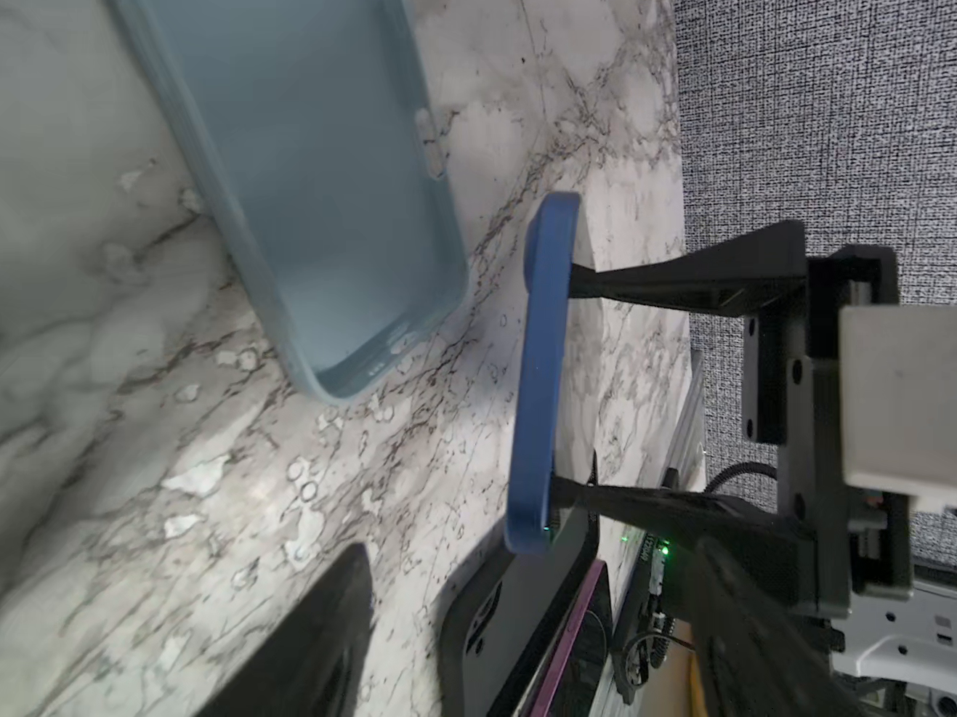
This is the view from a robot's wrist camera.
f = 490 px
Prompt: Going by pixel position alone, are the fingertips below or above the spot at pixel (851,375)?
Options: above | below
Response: below

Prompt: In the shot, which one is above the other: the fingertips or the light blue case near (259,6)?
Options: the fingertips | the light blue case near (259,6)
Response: the light blue case near (259,6)

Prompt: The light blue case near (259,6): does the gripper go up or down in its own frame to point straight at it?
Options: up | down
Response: up

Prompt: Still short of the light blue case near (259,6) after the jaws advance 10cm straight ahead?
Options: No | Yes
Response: No

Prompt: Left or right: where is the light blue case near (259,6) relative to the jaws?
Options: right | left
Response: left

